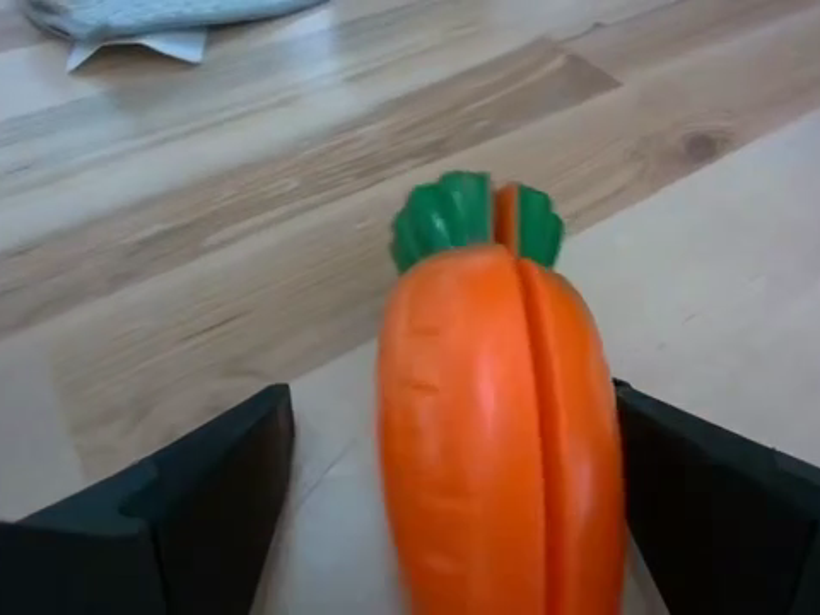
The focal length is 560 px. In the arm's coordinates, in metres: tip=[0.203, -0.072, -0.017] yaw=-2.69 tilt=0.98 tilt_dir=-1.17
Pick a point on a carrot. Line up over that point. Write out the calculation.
Carrot: pixel (496, 412)
Spot straight below the gripper: (441, 409)
Error right in the picture ≈ 0.003 m
Error up in the picture ≈ -0.014 m
Picture right, in the arm's axes = (cos(yaw), sin(yaw)) = (cos(-2.69), sin(-2.69)) = (-0.900, -0.436)
Picture up, in the arm's axes = (-sin(yaw), cos(yaw)) = (0.436, -0.900)
Move = error right * picture right + error up * picture up = 0.003 * (-0.900, -0.436) + (-0.014) * (0.436, -0.900) = (-0.009, 0.011) m
Target = tip + move = (0.203, -0.072) + (-0.009, 0.011) = (0.194, -0.061) m
Length of the move = sqrt((-0.009)^2 + 0.011^2) = 0.014 m
Lined up to begin with (within 0.02 m)? 0.014 < 0.02, so yes
